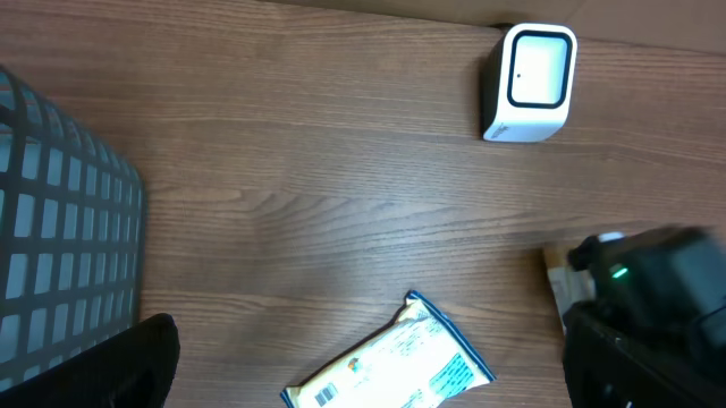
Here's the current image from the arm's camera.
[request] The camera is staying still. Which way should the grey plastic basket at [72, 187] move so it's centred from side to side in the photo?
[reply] Right.
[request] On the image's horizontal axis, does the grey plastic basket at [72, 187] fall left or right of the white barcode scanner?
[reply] Left.
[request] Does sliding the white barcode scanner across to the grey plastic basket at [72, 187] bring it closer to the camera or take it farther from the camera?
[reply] Closer.
